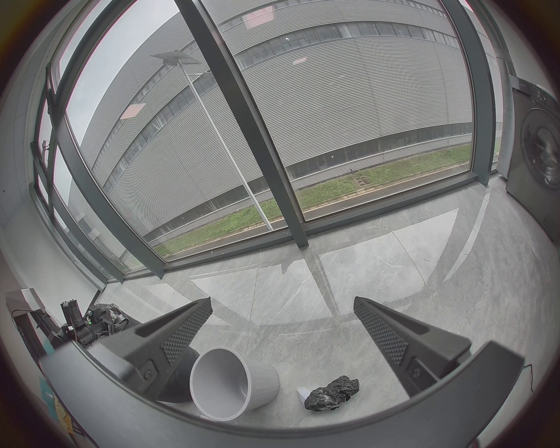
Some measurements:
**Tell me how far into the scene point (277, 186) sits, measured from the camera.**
670 millimetres

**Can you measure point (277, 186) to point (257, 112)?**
331 millimetres

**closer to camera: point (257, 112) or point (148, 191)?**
Point (257, 112)

